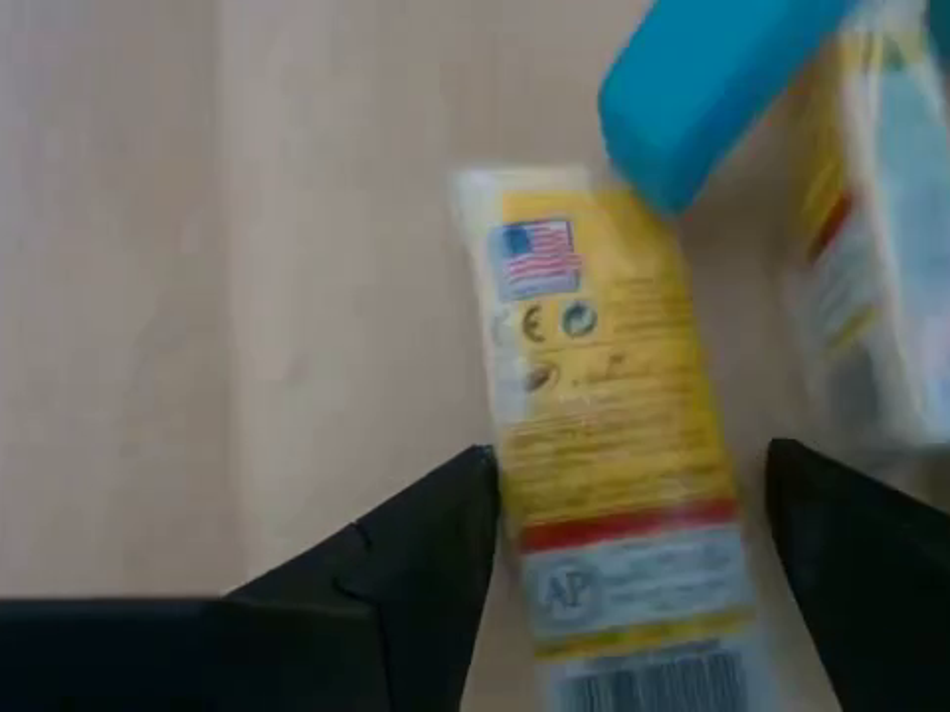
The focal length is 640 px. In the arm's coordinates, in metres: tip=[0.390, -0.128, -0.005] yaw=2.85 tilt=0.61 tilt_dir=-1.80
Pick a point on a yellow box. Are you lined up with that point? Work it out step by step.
Yellow box: pixel (614, 475)
Where the gripper would land if lowered straight down: (631, 466)
Gap right in the picture ~ -0.002 m
Gap up in the picture ~ -0.003 m
Picture right, in the arm's axes = (cos(yaw), sin(yaw)) = (cos(2.85), sin(2.85)) = (-0.958, 0.287)
Picture up, in the arm's axes = (-sin(yaw), cos(yaw)) = (-0.287, -0.958)
Move = gap right * picture right + gap up * picture up = -0.002 * (-0.958, 0.287) + (-0.003) * (-0.287, -0.958) = (0.003, 0.002) m
Goal = tip + move = (0.390, -0.128) + (0.003, 0.002) = (0.393, -0.126) m
Length of the move = sqrt(0.003**2 + 0.002**2) = 0.004 m
Lined up (within 0.02 m)? 0.004 < 0.02, so yes
